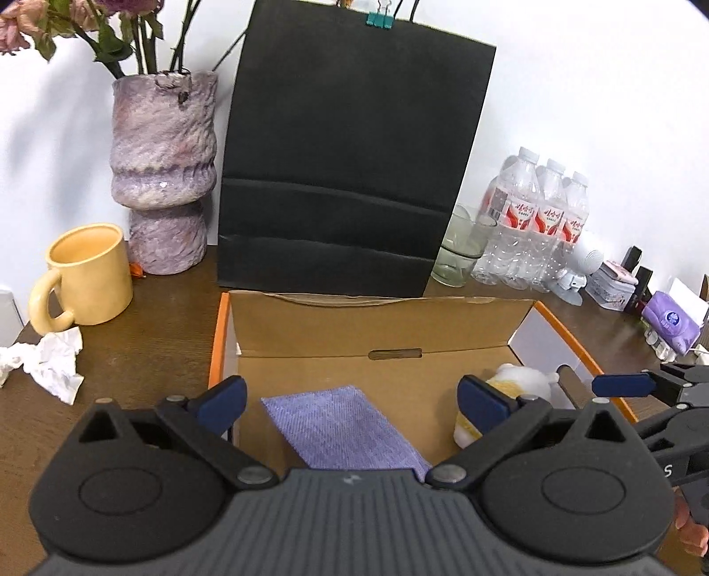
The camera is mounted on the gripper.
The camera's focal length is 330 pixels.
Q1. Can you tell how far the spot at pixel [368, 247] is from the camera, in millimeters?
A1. 371 mm

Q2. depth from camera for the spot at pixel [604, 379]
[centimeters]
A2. 20.0 cm

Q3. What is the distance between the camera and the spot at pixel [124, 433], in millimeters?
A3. 65 mm

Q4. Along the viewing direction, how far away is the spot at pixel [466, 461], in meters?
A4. 0.064 m

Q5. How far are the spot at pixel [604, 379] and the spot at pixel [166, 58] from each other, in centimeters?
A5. 58.9 cm

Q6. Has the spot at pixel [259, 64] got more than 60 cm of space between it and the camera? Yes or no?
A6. no

